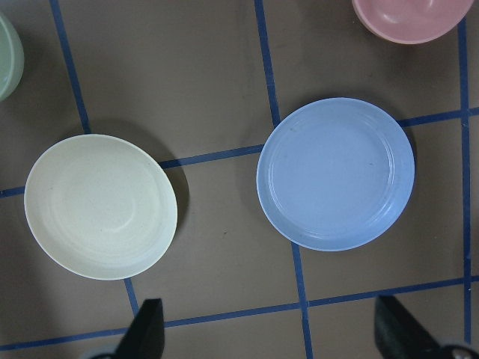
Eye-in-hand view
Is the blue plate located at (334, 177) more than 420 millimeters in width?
No

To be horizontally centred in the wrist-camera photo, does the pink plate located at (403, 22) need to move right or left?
Left

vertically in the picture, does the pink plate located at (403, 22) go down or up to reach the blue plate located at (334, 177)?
Down

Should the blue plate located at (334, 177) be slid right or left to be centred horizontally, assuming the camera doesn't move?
Left

